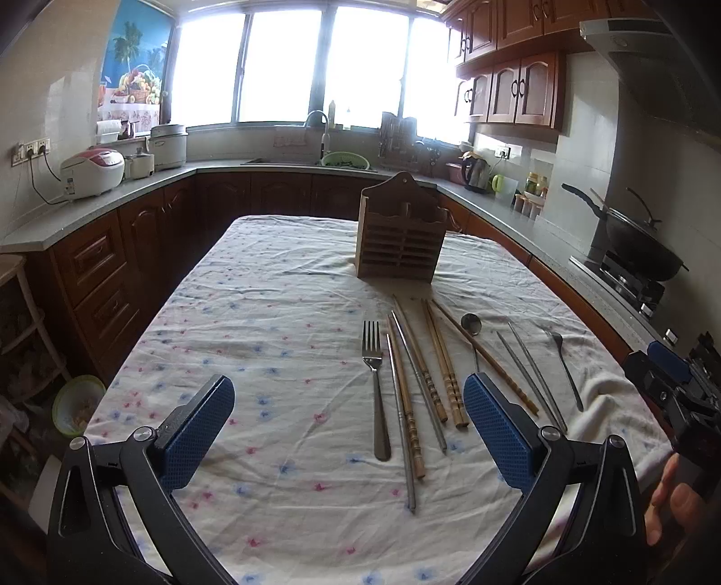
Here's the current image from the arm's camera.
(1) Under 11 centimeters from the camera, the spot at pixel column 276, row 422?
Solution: Nope
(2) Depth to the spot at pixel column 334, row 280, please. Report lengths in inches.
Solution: 18.4 inches or so.
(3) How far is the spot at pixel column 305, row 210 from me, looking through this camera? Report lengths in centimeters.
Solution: That's 155.4 centimeters.
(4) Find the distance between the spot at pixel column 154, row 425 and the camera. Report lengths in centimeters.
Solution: Looks like 19.5 centimeters.
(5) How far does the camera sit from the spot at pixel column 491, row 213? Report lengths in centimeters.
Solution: About 98.2 centimeters from the camera.
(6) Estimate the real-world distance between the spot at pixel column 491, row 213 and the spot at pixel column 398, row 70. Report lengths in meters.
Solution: That's roughly 1.648 meters.
